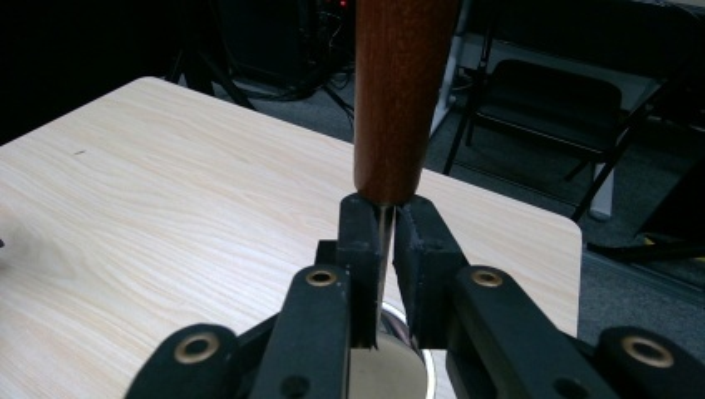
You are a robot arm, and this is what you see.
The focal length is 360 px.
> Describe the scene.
A black two-fingered gripper holds a tool with a brown wooden handle and a thin metal shaft above a round, metal-rimmed object. Below is a light wood-grain table with rounded corners. A dark folding chair stands on the grey floor behind it, with cables and dark equipment in the background.
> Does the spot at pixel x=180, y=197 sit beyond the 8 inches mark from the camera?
Yep
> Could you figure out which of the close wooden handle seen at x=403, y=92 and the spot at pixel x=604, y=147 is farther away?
The spot at pixel x=604, y=147
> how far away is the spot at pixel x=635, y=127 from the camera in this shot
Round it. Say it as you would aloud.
Thirty-eight inches
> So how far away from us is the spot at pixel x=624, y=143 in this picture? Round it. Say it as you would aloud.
Thirty-nine inches
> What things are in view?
Gripper, wooden-handled tool, round metal-rimmed object, table, folding chair, cables
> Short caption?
Gripper holding a wooden-handled tool
